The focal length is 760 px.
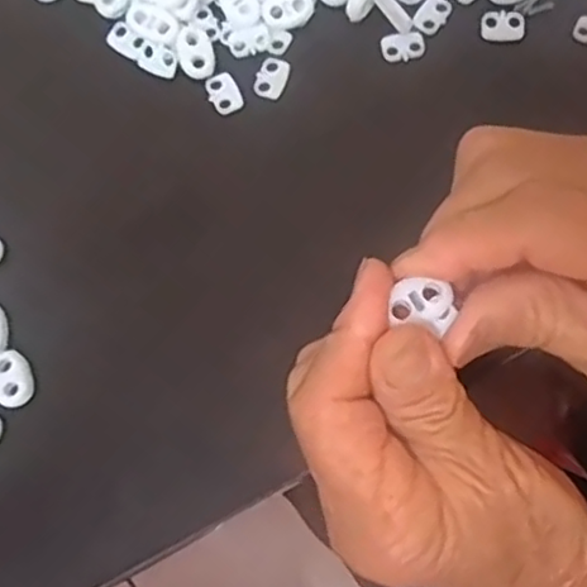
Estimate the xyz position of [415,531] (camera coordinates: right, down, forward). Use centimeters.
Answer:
(3.3, 6.3, 19.6)

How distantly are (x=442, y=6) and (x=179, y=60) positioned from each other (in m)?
0.12

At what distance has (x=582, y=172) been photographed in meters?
0.20

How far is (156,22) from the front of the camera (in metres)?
0.34

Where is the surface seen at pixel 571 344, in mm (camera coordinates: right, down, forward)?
(79, 15, 208)

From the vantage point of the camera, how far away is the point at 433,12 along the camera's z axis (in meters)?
0.34

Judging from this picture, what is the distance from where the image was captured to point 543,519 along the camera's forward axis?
0.667ft

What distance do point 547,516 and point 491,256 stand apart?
0.07 m

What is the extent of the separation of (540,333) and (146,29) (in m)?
0.23

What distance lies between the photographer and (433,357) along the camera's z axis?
206 mm

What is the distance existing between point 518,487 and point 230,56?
228 mm

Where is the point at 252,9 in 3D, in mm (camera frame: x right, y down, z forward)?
(-16, -125, 340)

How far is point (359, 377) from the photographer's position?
203 millimetres

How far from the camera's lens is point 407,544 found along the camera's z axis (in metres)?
0.20

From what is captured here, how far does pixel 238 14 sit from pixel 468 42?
10.2 centimetres

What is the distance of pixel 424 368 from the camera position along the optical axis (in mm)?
204

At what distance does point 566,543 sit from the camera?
0.21 m
